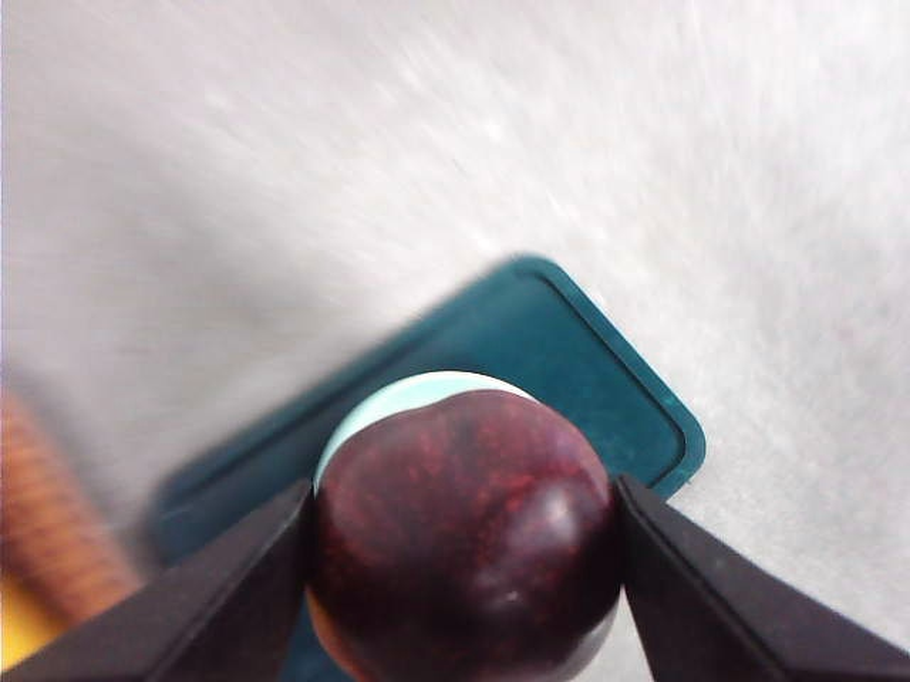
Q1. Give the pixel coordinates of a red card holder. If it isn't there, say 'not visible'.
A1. not visible

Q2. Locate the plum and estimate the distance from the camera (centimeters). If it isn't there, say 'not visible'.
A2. x=465, y=556, 9.9 centimetres

